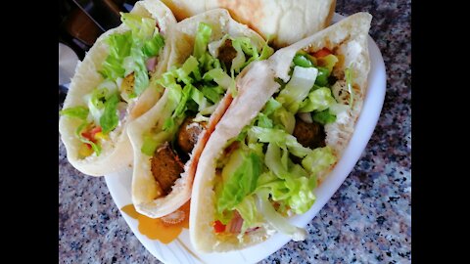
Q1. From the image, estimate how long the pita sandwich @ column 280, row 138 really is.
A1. 17.0 cm.

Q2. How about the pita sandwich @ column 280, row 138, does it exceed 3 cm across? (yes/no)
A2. Yes.

